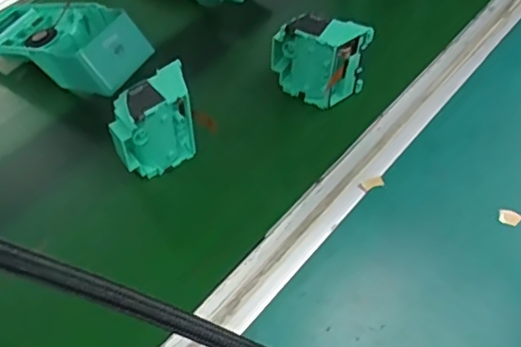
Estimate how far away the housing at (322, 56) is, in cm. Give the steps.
Edge pixels: (271, 41), (372, 41)
True size ≈ 9.3 cm
Size in pixels = 372 − 271 = 101 px
Focal length ≈ 590 px
Depth = focal length × true size ÷ size in pixels = 590 × 9.3 ÷ 101 = 54.3 cm
